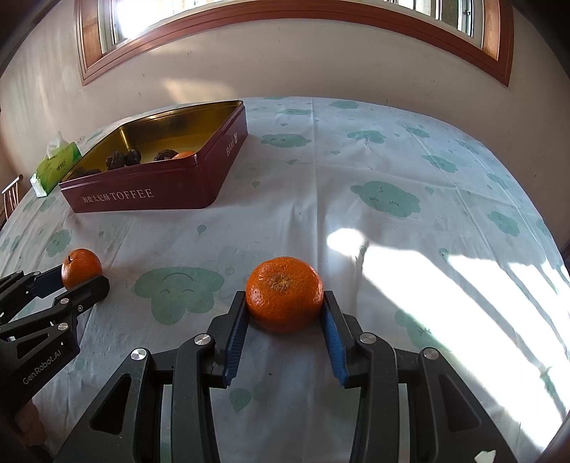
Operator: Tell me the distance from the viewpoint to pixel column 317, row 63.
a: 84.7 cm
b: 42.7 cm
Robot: b
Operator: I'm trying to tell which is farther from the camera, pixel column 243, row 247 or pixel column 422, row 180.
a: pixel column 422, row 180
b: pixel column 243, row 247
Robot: a
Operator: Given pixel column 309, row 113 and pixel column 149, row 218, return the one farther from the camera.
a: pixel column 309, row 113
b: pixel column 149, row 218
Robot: a
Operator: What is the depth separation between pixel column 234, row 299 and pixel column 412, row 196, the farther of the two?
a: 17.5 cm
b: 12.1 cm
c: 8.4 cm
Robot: c
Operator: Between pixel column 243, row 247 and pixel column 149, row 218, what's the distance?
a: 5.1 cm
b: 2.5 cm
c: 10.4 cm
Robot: c
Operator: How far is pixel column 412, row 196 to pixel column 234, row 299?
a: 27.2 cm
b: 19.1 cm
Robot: b
